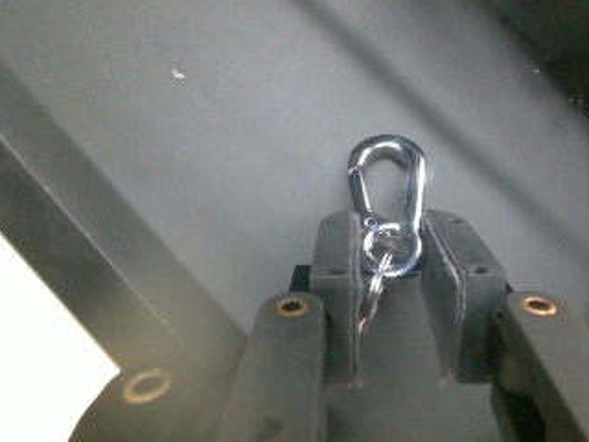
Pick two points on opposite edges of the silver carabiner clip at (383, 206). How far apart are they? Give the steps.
Actual size ≈ 1.8 cm
Endpoints: (354, 206), (422, 206)
Size in pixels = 422 - 354 = 68 px
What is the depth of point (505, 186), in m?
0.129
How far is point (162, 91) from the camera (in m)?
0.130
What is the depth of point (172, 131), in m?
0.129
